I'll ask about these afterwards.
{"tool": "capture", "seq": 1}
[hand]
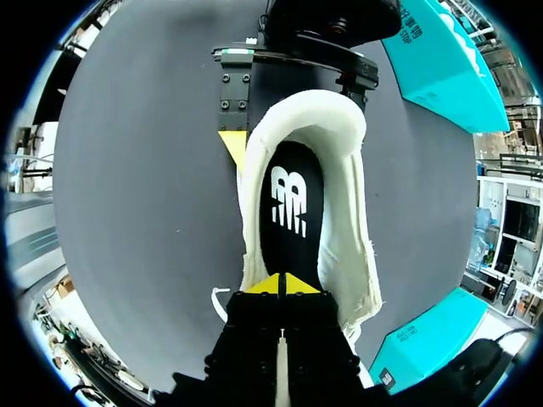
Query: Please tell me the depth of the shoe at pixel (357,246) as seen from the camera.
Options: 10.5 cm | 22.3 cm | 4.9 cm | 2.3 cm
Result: 10.5 cm
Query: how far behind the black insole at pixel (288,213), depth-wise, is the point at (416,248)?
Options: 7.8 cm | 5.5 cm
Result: 7.8 cm
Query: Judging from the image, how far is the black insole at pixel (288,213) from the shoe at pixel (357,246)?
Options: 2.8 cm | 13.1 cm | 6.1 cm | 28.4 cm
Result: 6.1 cm
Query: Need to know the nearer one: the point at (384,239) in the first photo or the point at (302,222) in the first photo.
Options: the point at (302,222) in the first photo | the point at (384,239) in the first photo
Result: the point at (302,222) in the first photo
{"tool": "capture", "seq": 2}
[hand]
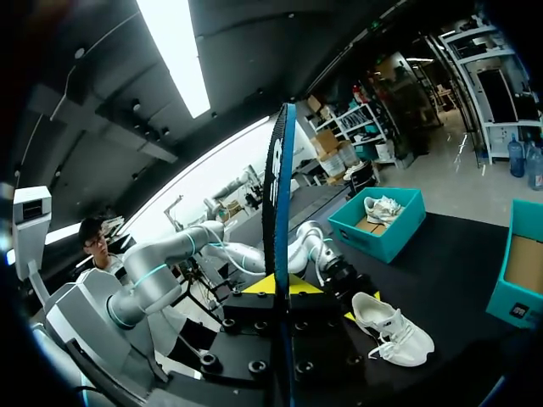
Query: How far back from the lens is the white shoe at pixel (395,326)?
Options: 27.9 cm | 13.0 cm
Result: 27.9 cm
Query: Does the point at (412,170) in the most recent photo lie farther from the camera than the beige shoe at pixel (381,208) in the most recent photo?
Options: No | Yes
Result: Yes
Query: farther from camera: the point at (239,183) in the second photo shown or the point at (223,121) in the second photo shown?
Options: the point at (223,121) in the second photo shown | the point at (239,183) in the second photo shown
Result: the point at (223,121) in the second photo shown
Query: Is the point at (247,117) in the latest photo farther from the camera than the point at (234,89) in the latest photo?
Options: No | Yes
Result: Yes
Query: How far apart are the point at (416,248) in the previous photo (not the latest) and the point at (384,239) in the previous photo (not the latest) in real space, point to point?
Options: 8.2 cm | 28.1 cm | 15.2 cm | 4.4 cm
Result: 8.2 cm
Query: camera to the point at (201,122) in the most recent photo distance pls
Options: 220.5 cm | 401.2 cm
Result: 401.2 cm
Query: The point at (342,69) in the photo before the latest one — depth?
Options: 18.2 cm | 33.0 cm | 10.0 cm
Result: 10.0 cm
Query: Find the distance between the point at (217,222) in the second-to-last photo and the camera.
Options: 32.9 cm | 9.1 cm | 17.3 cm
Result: 17.3 cm
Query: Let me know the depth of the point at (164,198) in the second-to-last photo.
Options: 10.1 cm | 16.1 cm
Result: 16.1 cm
